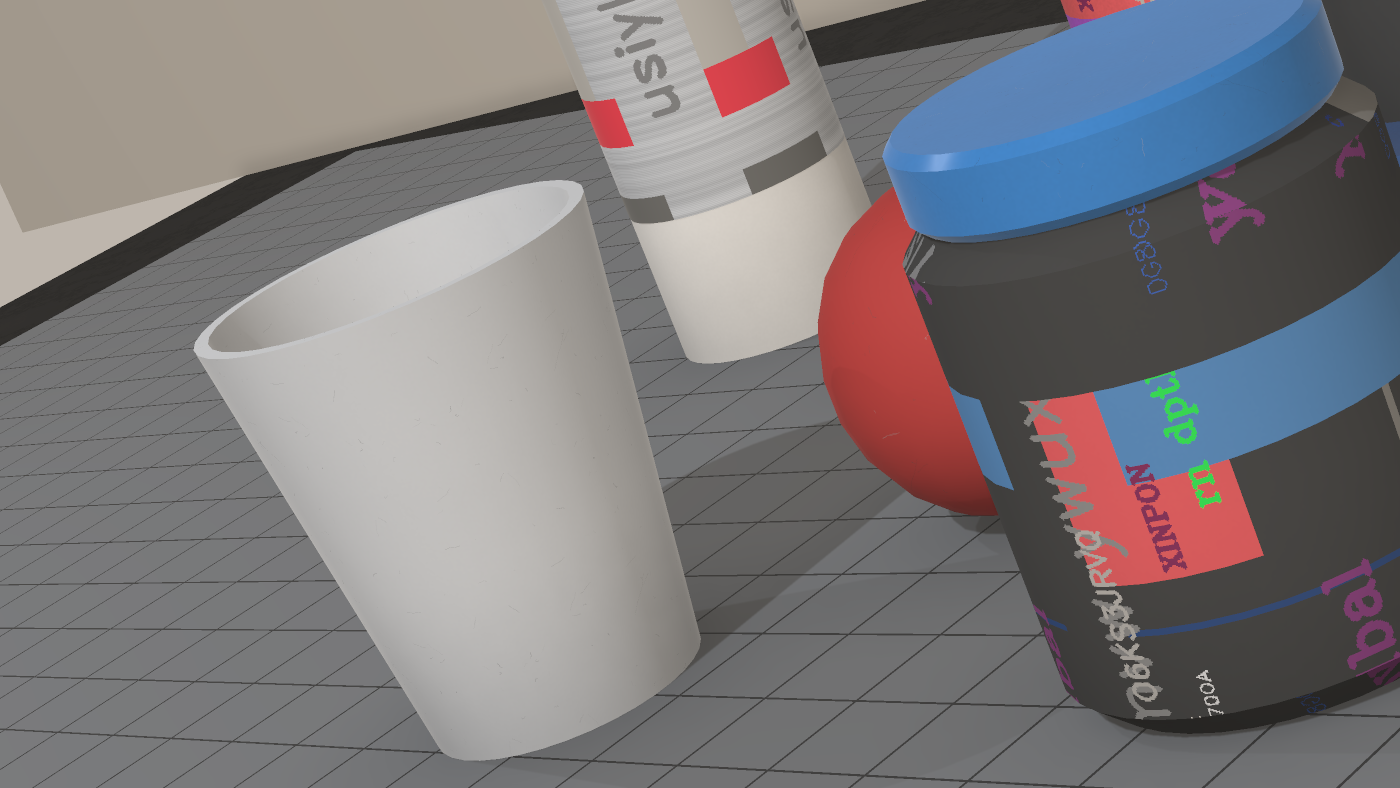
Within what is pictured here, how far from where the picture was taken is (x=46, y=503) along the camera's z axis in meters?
0.99

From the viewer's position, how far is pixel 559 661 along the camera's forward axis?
629 mm

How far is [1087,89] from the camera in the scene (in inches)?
20.11

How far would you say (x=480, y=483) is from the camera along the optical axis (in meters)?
0.61

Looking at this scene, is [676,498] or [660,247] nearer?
[676,498]

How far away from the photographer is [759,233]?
834 millimetres

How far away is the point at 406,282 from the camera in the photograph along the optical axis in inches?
26.61

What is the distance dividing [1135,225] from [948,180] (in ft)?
0.10

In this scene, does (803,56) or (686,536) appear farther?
(803,56)

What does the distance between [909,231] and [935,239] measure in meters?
0.11

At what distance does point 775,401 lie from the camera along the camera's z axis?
2.622ft

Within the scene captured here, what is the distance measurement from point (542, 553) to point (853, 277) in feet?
0.26

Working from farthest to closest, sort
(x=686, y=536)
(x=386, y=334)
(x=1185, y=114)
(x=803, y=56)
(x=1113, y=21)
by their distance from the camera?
(x=803, y=56) > (x=686, y=536) > (x=386, y=334) > (x=1113, y=21) > (x=1185, y=114)

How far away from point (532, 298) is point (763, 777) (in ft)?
0.33

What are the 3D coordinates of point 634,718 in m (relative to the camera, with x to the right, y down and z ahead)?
(-0.013, 0.062, 0.632)

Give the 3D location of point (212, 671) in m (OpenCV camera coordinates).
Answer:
(-0.113, 0.064, 0.766)

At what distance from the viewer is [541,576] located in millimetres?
622
